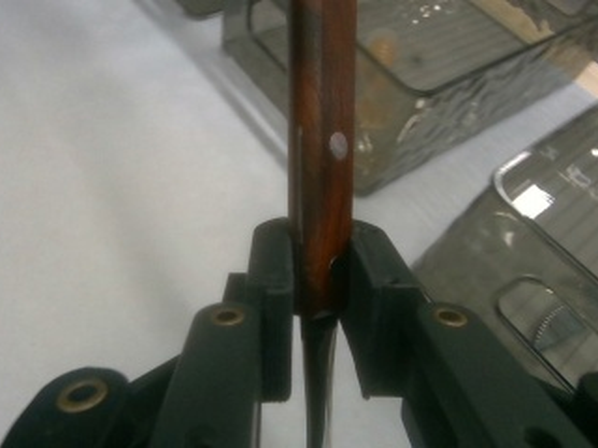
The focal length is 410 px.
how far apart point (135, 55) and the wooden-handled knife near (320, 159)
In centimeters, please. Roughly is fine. Approximately 23 cm.
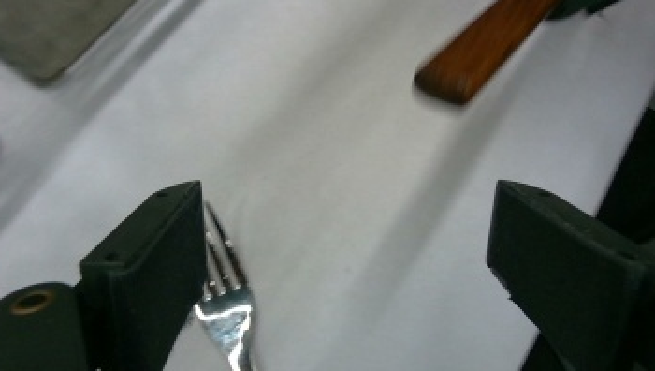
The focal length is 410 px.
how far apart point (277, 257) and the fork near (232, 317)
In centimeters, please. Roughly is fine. Approximately 3 cm.
